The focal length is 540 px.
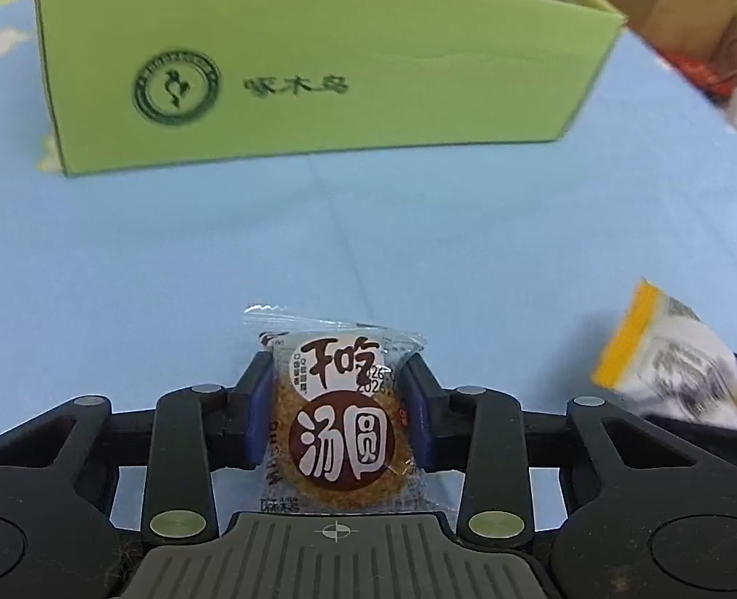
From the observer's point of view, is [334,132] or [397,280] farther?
[334,132]

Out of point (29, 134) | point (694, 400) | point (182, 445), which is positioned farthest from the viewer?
point (29, 134)

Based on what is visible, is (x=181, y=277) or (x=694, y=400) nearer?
(x=694, y=400)

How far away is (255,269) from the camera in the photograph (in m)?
0.203

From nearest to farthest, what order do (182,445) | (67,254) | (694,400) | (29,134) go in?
(182,445) < (694,400) < (67,254) < (29,134)

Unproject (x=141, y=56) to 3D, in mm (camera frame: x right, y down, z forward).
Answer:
(-85, -89, 174)

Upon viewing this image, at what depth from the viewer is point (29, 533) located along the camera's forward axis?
55 mm

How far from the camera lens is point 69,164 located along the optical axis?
0.199 meters

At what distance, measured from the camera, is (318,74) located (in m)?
0.213

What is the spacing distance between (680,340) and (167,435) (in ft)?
0.567

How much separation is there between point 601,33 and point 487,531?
0.272 m

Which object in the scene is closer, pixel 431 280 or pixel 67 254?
pixel 67 254

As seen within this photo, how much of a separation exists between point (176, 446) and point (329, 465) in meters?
0.051

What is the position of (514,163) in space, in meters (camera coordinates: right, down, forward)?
(0.083, -0.075, 0.288)

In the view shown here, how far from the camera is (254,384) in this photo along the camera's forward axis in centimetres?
11.8

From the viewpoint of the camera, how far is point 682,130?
0.391 metres

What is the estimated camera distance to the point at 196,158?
22.5 centimetres

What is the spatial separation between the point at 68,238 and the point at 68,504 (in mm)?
156

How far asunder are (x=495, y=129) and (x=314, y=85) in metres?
0.114

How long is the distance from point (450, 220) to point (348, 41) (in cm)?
9.3

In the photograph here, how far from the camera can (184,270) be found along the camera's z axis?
194 mm

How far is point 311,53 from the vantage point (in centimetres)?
20.3

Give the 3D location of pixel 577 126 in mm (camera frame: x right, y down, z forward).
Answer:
(144, -115, 337)
